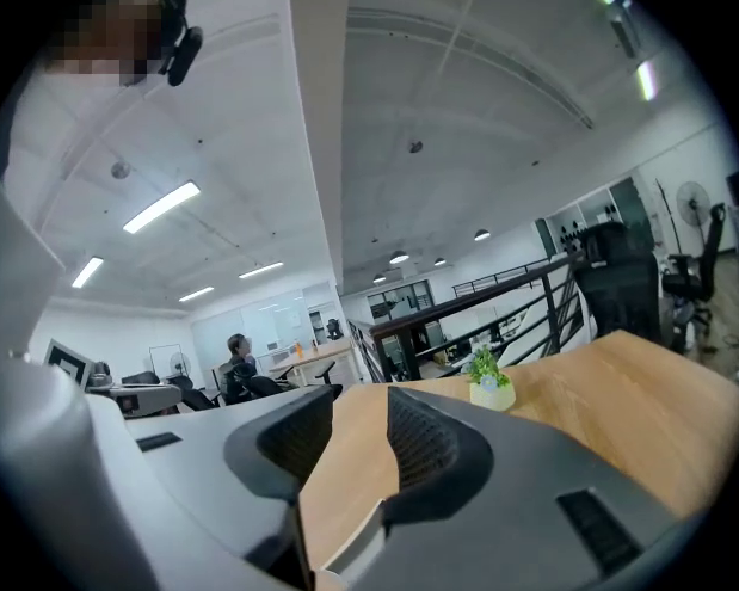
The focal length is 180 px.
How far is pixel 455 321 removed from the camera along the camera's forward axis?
22.194 ft

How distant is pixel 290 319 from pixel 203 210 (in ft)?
11.14

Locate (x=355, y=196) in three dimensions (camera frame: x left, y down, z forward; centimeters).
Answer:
(28.6, -204.8, 345.0)

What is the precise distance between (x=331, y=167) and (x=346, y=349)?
1.73m

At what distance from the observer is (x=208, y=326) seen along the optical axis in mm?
4282

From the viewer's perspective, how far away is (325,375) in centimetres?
137.8

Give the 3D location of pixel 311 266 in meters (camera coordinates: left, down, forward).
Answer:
(1.773, -0.875, 5.279)

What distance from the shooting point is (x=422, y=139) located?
2.35 metres

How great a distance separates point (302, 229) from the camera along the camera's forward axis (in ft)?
14.05

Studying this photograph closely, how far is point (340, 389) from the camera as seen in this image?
5.133ft

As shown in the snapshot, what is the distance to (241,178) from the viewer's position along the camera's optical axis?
2.19 metres

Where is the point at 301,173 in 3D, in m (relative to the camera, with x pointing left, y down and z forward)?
(1.141, -2.081, 2.622)

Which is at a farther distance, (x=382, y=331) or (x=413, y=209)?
(x=413, y=209)

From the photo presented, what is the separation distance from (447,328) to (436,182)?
5282 millimetres

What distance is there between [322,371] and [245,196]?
10.543 feet

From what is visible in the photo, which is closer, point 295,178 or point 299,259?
point 295,178

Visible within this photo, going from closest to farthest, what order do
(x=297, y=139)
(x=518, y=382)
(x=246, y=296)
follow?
(x=518, y=382) → (x=297, y=139) → (x=246, y=296)

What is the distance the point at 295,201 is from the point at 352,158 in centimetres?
145.7

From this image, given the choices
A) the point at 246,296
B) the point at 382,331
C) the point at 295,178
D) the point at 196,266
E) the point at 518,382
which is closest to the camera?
the point at 518,382

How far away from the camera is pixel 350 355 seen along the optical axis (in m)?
1.98

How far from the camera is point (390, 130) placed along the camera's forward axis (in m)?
2.11

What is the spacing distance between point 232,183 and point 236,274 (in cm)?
333.3

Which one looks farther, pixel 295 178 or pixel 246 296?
pixel 246 296
